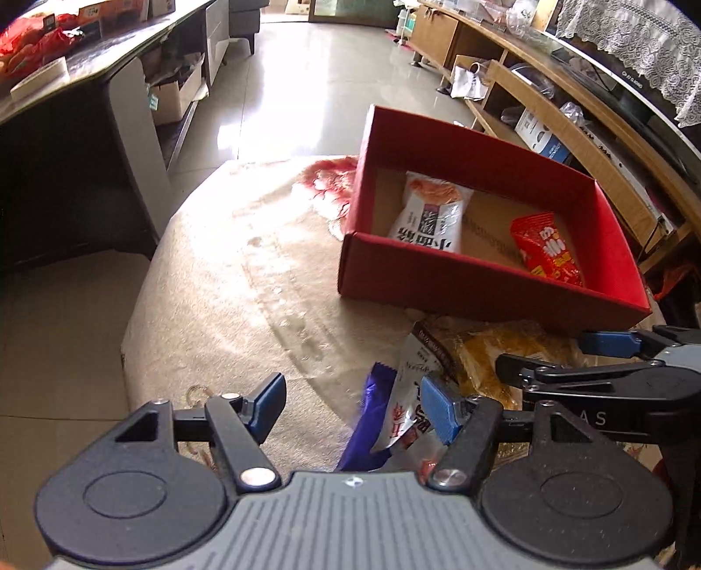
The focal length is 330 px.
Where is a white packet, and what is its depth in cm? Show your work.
Pixel: (429, 220)
Endpoints: (404, 206), (461, 221)
Size in pixels = √((461 - 404)² + (221 - 206)²) = 59 px
Actual size ≈ 5.1 cm
Distance from the camera = focal length × actual size / size in pixels = 330 × 5.1 / 59 = 28.5 cm
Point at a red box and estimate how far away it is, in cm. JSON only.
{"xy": [480, 283], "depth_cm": 20.5}
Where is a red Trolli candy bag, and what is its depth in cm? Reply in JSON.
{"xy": [536, 236], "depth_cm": 28.7}
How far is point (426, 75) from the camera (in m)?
1.267
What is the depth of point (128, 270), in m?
0.460
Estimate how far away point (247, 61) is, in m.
1.117
